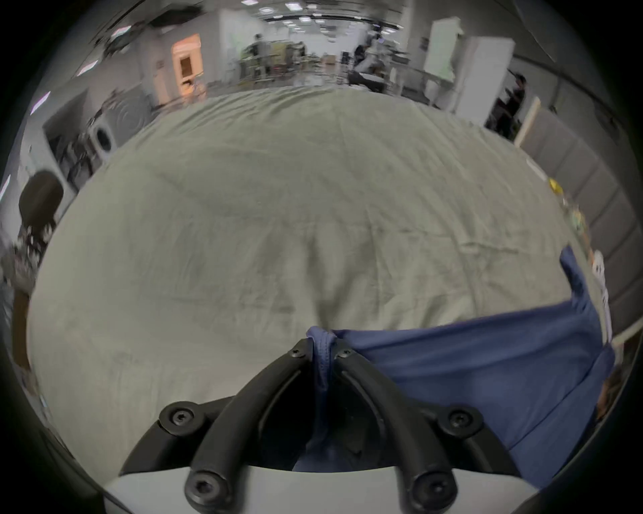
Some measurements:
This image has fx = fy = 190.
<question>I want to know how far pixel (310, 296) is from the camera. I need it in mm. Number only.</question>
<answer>118</answer>
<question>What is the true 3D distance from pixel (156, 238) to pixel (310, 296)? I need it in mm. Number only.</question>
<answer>163</answer>
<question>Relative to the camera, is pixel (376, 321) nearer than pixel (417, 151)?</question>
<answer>Yes</answer>
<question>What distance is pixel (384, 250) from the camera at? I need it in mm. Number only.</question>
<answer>137</answer>
